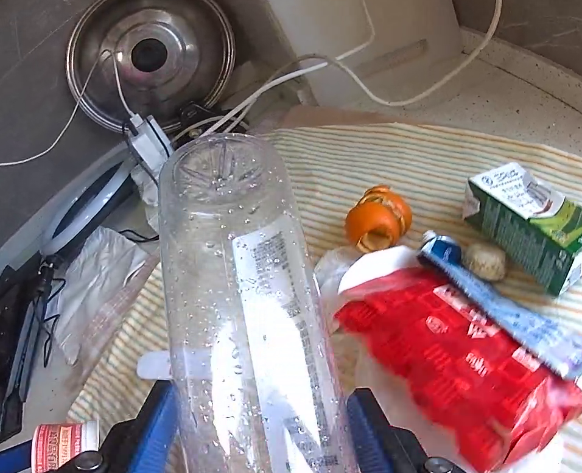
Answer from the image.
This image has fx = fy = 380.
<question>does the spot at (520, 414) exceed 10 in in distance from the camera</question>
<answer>No</answer>
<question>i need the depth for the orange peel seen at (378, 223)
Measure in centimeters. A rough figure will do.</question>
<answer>Maybe 28 cm.</answer>
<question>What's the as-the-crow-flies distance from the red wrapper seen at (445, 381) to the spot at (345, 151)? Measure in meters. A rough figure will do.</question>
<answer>Around 0.29 m.</answer>
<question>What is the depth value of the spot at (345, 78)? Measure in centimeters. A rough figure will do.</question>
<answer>It's 48 cm away.</answer>
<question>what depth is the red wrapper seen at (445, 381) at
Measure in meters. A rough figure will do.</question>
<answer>Estimated at 0.16 m.</answer>
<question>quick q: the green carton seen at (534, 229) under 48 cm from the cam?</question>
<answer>Yes</answer>
